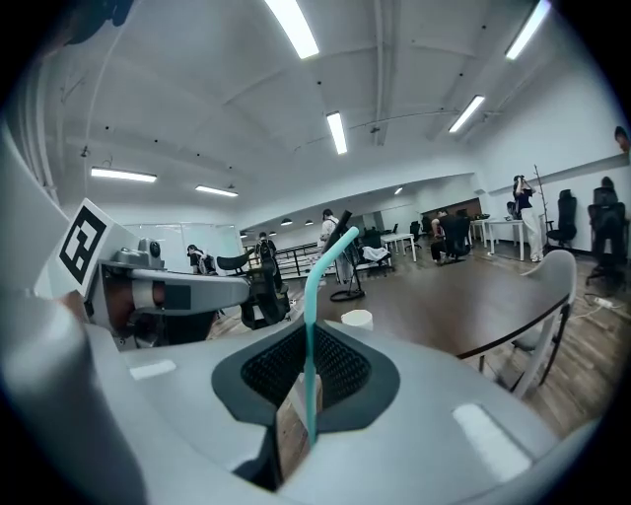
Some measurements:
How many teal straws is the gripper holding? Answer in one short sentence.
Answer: The gripper is holding one teal straw.
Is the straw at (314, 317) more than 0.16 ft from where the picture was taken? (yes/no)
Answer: Yes
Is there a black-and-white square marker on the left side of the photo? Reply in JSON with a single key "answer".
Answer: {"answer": "yes"}
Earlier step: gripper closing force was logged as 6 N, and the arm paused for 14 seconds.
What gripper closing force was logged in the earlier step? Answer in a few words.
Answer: 6 N
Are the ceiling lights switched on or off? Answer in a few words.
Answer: They are switched on.
